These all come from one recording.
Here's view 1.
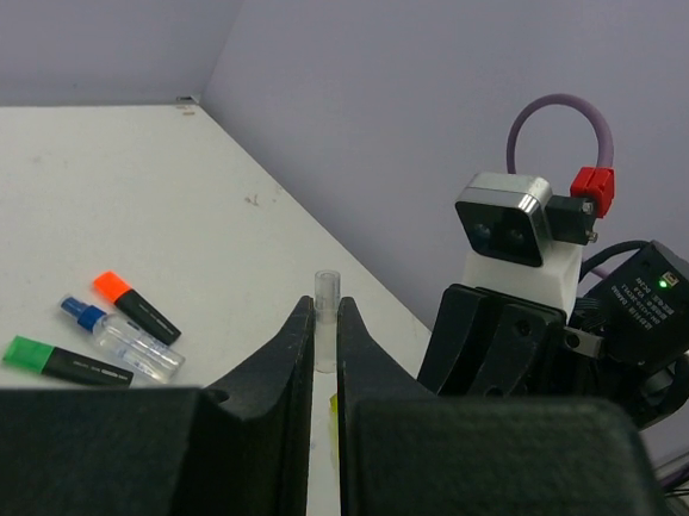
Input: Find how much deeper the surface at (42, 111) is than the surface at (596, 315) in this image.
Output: ~391 millimeters
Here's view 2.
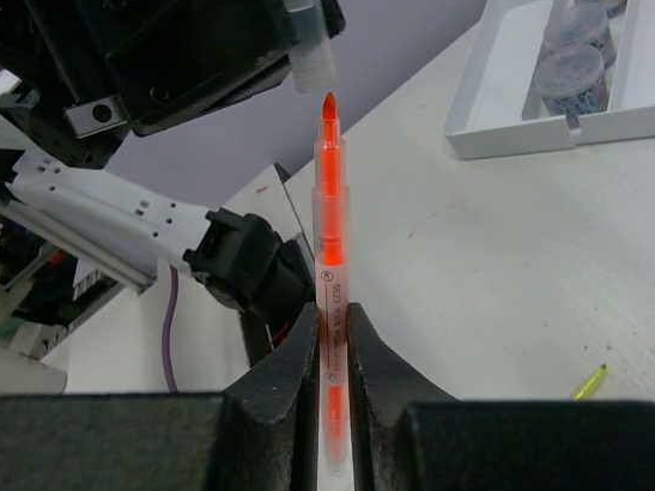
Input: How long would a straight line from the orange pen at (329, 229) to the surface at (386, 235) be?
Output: ~428 millimeters
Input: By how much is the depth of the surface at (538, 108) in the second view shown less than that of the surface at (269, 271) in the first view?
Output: 173 millimeters
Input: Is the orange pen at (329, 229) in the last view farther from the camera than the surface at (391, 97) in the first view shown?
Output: nope
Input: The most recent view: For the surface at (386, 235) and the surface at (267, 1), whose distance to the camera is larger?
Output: the surface at (386, 235)
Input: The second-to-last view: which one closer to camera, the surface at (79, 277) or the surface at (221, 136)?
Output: the surface at (79, 277)
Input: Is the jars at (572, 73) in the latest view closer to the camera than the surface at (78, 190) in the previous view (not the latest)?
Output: yep
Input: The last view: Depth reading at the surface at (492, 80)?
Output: ~577 millimeters
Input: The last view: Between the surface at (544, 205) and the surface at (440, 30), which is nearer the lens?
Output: the surface at (544, 205)
